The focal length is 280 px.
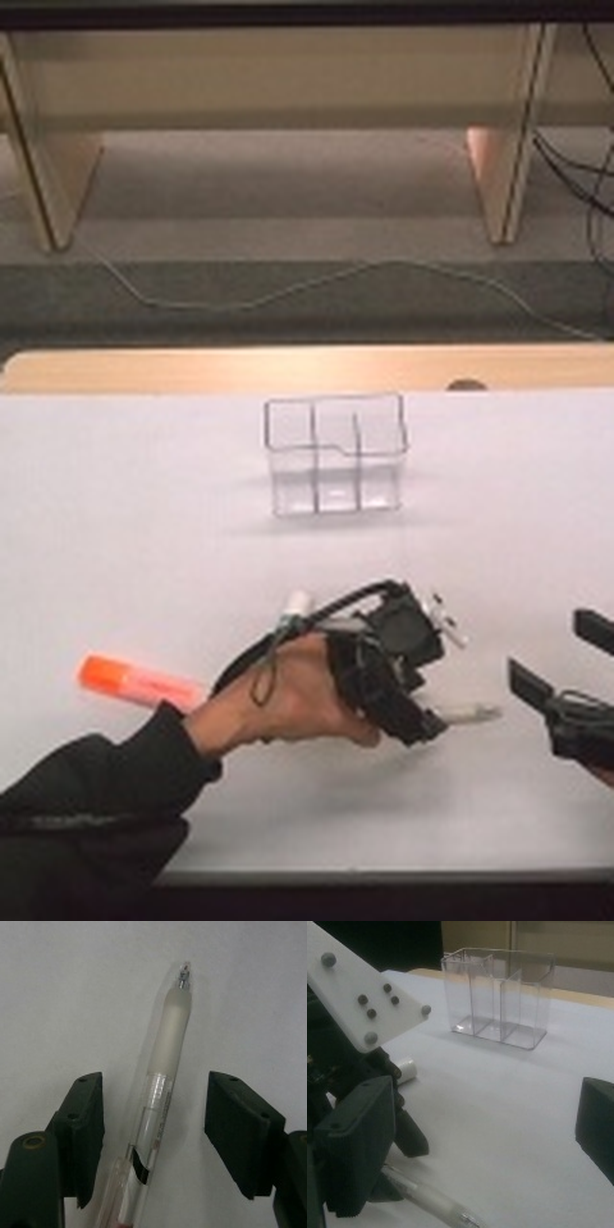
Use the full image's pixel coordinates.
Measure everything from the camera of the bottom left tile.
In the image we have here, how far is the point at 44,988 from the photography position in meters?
0.12

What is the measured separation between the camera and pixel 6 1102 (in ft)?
0.36

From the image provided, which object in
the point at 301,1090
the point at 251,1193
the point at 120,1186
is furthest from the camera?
the point at 301,1090

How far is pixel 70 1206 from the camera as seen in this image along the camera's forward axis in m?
0.10

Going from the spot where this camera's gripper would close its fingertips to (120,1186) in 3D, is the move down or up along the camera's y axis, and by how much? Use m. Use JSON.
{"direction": "down", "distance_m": 0.038}

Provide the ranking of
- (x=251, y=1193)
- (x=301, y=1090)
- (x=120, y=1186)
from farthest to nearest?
(x=301, y=1090)
(x=120, y=1186)
(x=251, y=1193)

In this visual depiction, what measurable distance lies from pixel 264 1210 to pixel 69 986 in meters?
0.13

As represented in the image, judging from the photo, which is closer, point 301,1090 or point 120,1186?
point 120,1186

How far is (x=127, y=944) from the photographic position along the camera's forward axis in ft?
0.43

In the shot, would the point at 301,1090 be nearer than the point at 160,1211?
No

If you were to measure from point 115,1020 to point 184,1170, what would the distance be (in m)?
0.07

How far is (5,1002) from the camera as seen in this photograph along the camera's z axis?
116 mm

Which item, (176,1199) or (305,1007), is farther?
(305,1007)

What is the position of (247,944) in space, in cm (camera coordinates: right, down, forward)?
(4.7, -6.6, 14.3)

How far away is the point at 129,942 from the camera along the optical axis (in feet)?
0.43

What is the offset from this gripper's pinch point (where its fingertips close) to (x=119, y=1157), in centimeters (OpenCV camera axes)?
(-1.6, 2.8, 0.1)

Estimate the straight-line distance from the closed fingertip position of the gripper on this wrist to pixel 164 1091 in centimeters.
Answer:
0.9

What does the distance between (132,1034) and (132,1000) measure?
0.052ft

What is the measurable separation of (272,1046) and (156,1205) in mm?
89

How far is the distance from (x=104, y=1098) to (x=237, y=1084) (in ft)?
0.18

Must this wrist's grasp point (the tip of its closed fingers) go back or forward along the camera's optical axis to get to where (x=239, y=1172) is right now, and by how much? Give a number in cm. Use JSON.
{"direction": "back", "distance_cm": 3.1}

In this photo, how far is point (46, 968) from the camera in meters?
0.12

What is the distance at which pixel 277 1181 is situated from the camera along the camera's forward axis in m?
0.07

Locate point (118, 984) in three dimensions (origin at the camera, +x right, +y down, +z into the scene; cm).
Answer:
(-1.7, -4.2, 12.7)

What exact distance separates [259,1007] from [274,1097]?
0.04m

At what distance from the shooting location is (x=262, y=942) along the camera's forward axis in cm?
14.5

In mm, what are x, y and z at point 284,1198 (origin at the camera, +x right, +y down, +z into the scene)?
(31, 29, 68)
